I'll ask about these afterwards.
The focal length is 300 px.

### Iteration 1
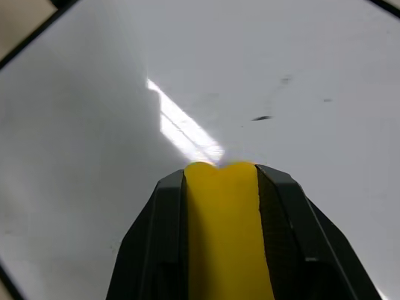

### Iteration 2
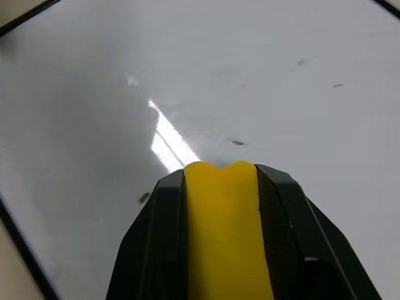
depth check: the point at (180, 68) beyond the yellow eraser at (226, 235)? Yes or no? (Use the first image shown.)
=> yes
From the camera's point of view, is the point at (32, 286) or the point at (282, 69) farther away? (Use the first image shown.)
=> The point at (282, 69) is further away.
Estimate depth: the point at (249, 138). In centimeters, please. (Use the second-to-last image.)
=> 12.4 cm or so.
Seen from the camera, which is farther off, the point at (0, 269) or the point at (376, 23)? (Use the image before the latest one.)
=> The point at (376, 23) is further.
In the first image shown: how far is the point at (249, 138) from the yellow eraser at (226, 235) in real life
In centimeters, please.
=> Looks like 4.9 cm.
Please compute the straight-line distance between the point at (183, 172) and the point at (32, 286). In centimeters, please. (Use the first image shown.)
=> 6.8 cm or so.
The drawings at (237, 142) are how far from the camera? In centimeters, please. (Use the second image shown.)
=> Its depth is about 12.6 cm.
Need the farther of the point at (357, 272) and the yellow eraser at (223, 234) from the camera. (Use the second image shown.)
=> It would be the yellow eraser at (223, 234).
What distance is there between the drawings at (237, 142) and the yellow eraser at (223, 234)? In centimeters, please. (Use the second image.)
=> Best guess: 5.0 cm.
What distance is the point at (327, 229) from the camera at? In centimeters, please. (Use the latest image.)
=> It's roughly 6.8 cm from the lens.
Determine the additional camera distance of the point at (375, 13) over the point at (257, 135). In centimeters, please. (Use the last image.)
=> The point at (375, 13) is 2.4 cm farther back.
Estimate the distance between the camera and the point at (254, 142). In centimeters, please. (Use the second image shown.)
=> 12.6 cm from the camera.
